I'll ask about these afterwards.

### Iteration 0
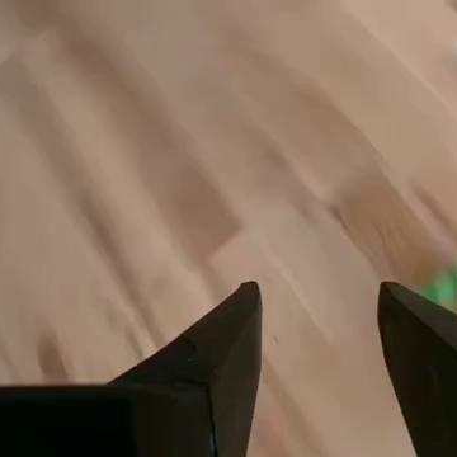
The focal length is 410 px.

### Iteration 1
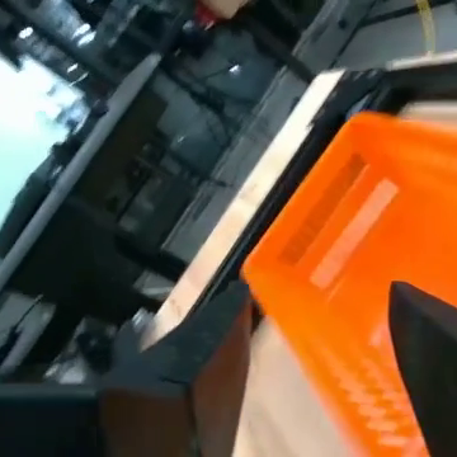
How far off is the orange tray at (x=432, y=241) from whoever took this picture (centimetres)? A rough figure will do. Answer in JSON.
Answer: {"answer_cm": 22}
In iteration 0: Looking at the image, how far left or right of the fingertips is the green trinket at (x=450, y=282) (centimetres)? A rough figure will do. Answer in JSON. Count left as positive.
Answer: {"left_cm": -8}
